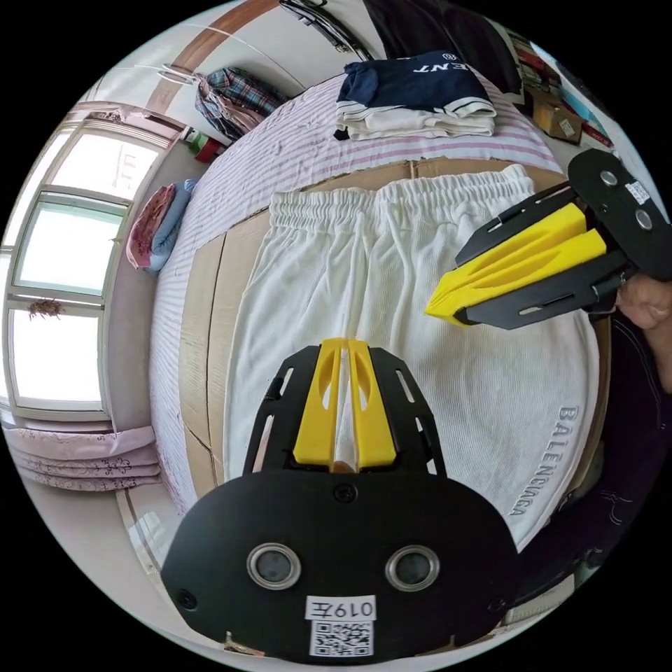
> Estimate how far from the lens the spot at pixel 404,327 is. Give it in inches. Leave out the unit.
8.0
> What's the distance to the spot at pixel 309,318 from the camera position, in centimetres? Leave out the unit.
28.4
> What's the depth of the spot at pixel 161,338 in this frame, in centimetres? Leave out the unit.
96.6
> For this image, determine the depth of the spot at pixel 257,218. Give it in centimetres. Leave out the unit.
40.9
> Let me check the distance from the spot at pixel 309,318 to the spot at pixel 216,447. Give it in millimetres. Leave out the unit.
526
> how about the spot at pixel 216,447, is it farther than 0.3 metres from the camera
Yes
